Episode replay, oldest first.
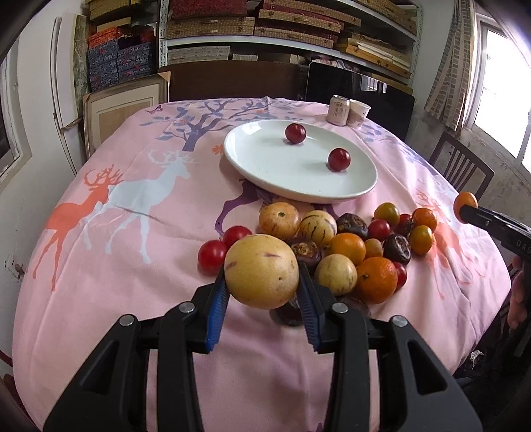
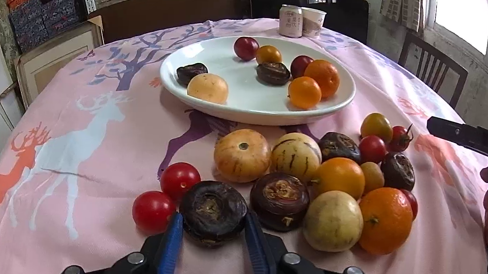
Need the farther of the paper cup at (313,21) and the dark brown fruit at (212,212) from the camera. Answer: paper cup
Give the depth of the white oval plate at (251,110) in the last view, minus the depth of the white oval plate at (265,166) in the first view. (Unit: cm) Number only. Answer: -14
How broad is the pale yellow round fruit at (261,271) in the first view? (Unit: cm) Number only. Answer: 4
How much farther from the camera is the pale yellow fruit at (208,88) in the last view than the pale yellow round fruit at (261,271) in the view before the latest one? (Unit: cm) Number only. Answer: 11
